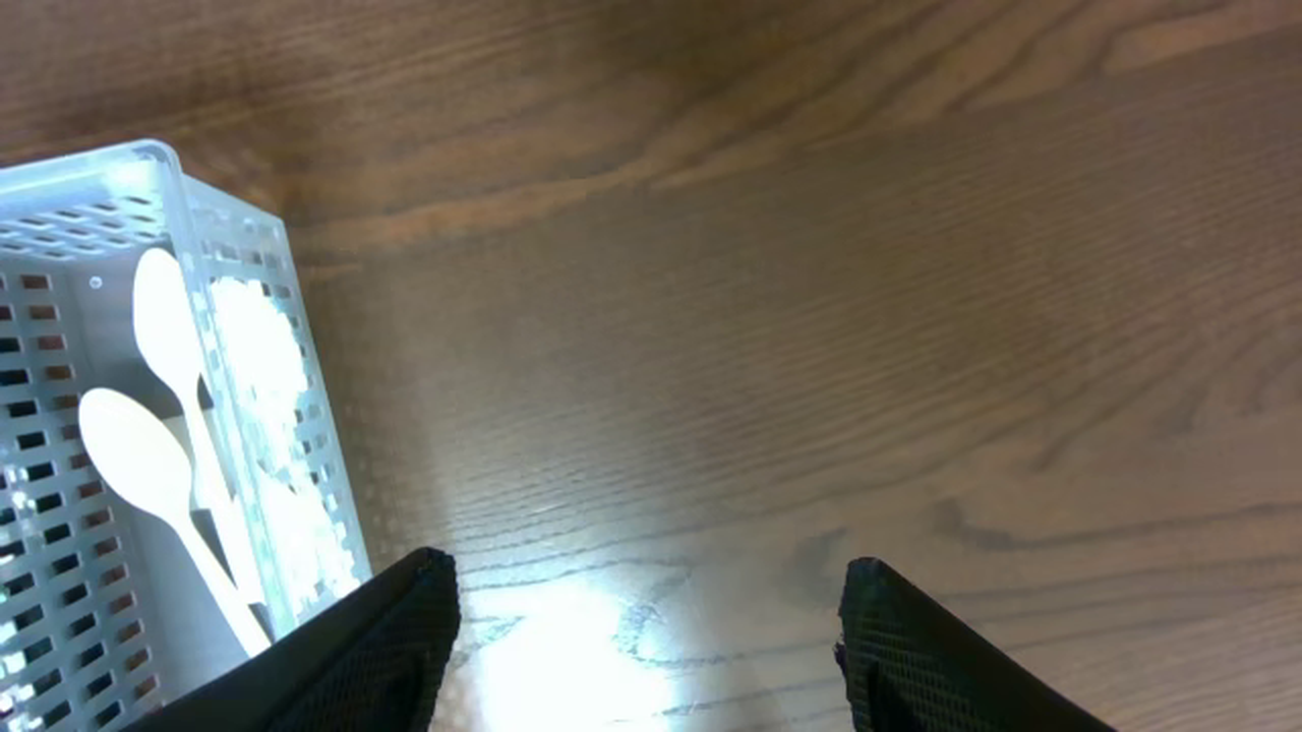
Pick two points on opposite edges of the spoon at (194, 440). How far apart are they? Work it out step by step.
Actual size ≈ 13.9 cm
Edge pixels: (145, 253), (222, 546)
Apparent size = √((222 - 145)² + (546 - 253)²) = 303 px
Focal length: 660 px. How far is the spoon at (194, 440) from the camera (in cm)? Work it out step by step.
Distance = focal length × actual size / apparent size = 660 × 13.9 / 303 = 30.3 cm
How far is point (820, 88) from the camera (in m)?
0.31
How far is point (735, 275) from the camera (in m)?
0.31
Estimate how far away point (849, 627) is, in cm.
9.4
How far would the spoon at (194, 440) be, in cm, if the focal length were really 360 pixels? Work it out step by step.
Distance = focal length × actual size / apparent size = 360 × 13.9 / 303 = 16.5 cm
